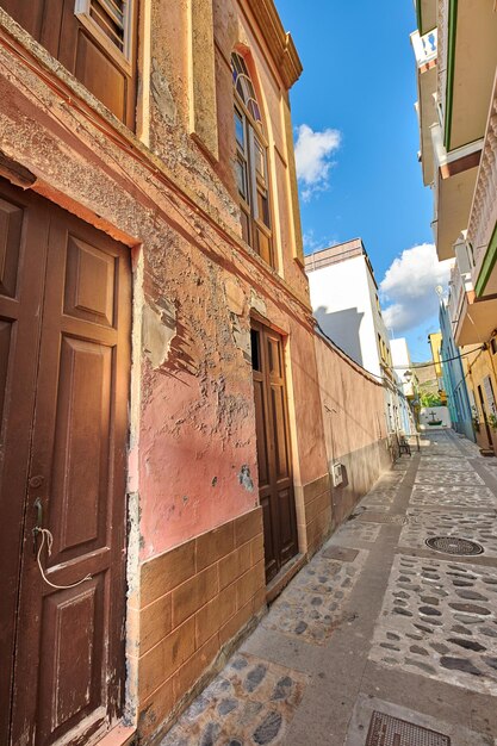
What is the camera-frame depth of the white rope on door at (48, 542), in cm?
157.7
